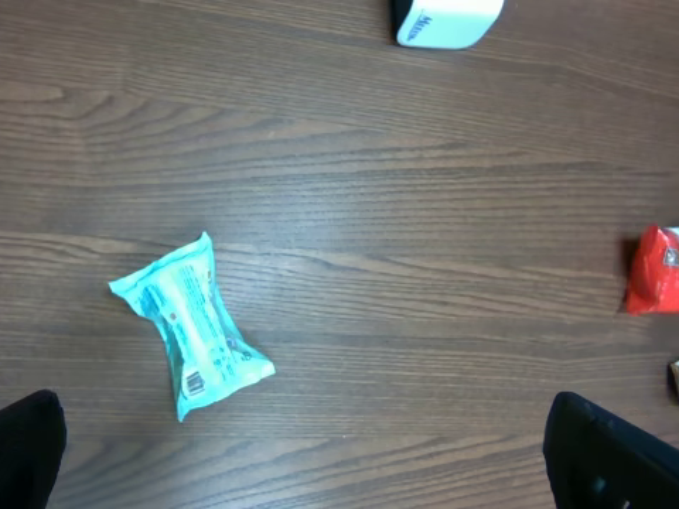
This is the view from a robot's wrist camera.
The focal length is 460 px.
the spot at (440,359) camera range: 440 mm.
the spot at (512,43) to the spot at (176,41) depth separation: 109 mm.
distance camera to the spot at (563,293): 489 mm.
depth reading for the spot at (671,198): 545 mm.
